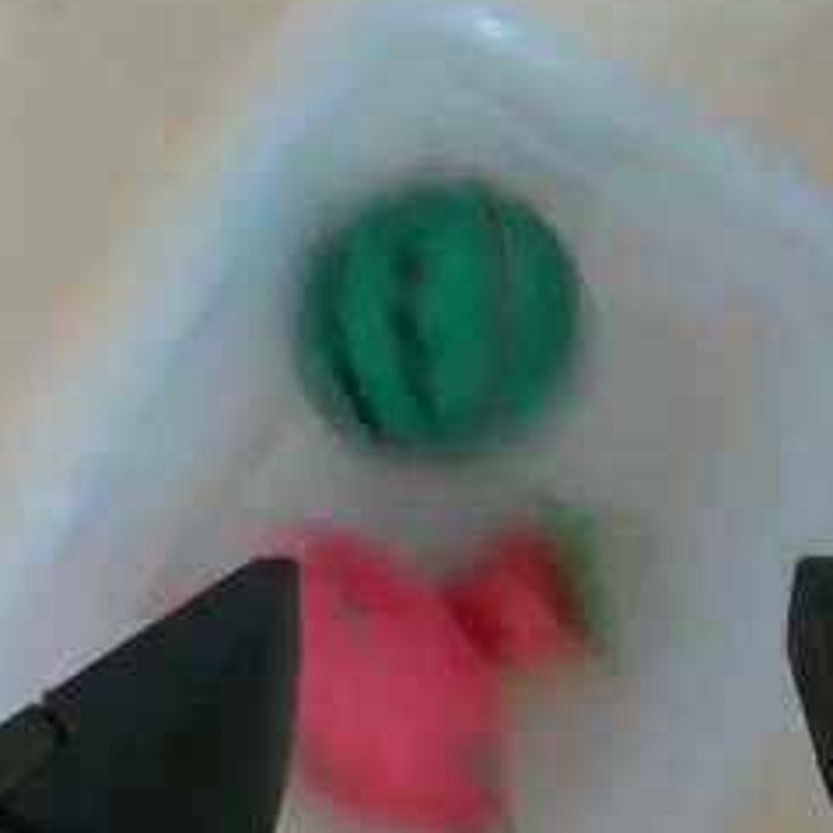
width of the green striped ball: 5.7 cm
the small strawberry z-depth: 24.1 cm
